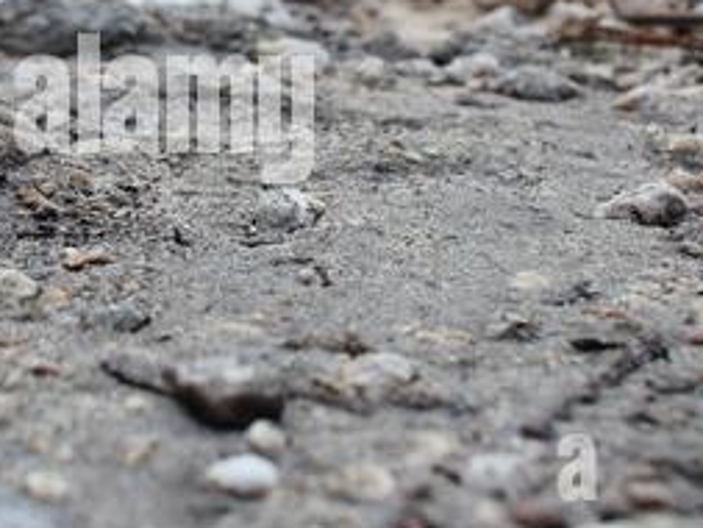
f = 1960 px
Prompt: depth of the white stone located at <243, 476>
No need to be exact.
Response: Approximately 45 cm

